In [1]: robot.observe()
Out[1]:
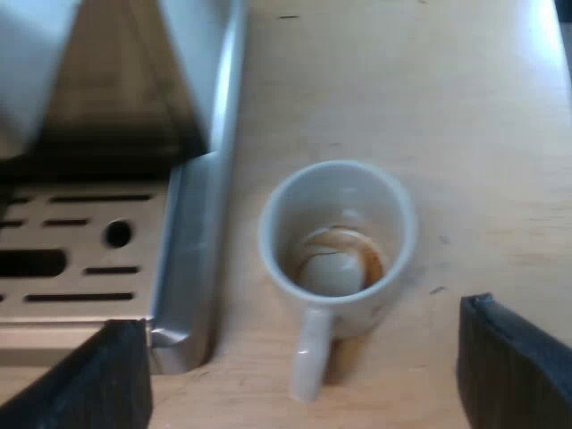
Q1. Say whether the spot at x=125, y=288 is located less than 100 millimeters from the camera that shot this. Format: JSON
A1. {"answer": false}

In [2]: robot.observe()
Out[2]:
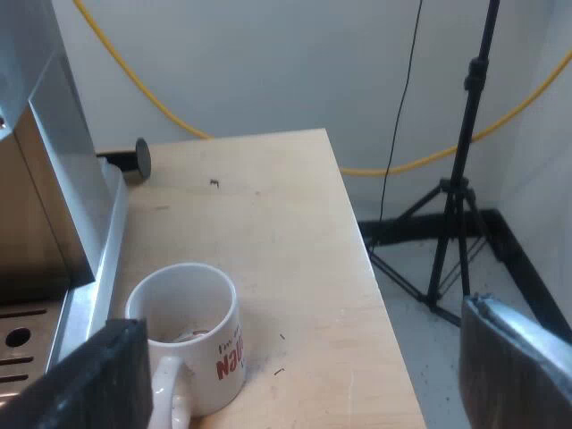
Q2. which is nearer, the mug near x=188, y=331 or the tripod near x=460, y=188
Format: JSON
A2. {"answer": "mug"}

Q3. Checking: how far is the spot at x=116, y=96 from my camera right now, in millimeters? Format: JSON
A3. {"answer_mm": 1268}

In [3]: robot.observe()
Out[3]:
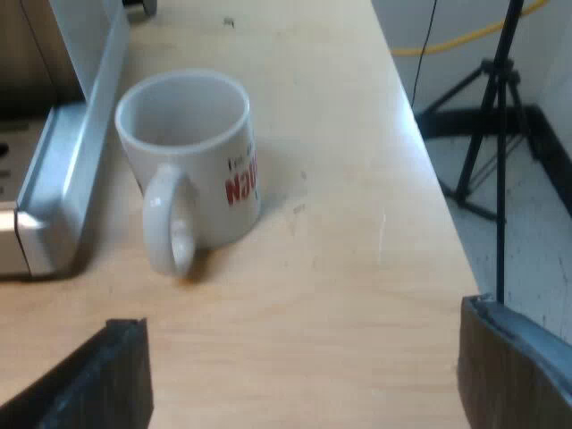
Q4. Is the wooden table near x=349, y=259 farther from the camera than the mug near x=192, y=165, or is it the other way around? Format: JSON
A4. {"answer": "wooden table"}

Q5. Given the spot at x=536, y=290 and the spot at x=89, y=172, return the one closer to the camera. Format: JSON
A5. {"answer": "spot at x=89, y=172"}

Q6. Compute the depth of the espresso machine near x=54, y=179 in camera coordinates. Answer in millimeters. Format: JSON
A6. {"answer_mm": 359}

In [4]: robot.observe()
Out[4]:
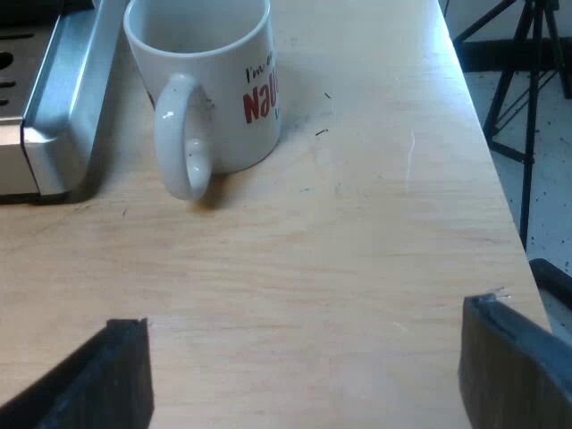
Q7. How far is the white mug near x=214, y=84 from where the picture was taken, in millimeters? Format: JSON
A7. {"answer_mm": 299}

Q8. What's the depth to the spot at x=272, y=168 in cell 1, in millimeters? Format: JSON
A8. {"answer_mm": 419}

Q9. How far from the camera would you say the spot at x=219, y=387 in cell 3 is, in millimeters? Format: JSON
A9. {"answer_mm": 315}

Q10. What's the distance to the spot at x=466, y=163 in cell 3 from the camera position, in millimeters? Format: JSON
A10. {"answer_mm": 1405}

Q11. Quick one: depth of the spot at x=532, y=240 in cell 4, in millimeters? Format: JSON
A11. {"answer_mm": 1272}

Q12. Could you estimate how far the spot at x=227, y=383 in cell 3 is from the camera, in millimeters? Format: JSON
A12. {"answer_mm": 317}

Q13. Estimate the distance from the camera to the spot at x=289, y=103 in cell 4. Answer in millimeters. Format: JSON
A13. {"answer_mm": 401}

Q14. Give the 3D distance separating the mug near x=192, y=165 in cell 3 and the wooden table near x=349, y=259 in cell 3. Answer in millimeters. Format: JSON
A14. {"answer_mm": 126}

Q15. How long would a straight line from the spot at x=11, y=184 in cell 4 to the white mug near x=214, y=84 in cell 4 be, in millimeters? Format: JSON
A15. {"answer_mm": 146}

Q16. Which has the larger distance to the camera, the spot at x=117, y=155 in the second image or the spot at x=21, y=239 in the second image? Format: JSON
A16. {"answer": "spot at x=117, y=155 in the second image"}

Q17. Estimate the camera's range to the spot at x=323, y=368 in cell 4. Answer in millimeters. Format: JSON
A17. {"answer_mm": 283}

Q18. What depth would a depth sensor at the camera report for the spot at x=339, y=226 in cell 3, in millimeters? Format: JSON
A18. {"answer_mm": 396}

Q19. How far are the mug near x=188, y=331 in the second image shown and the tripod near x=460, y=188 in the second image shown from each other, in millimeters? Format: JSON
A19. {"answer_mm": 907}

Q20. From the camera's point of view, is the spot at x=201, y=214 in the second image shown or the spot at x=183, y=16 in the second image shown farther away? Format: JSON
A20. {"answer": "spot at x=183, y=16 in the second image shown"}

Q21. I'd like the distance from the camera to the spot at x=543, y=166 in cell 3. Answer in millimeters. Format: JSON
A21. {"answer_mm": 1586}

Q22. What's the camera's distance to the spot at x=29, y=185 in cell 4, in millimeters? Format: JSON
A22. {"answer_mm": 336}

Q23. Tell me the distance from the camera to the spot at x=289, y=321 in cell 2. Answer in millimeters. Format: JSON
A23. {"answer_mm": 518}

